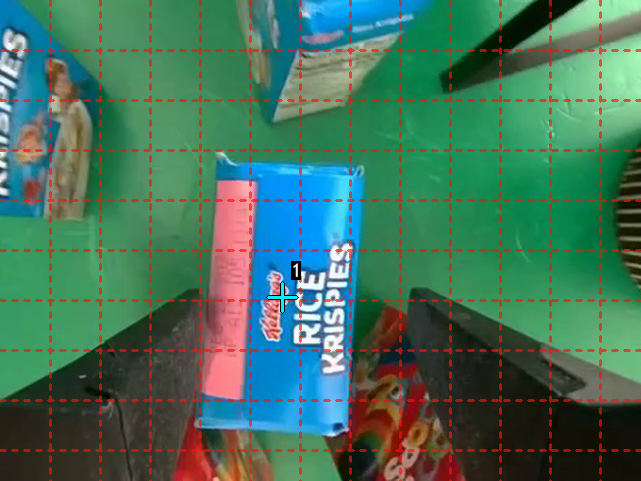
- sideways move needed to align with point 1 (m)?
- Left: 0.009 m.
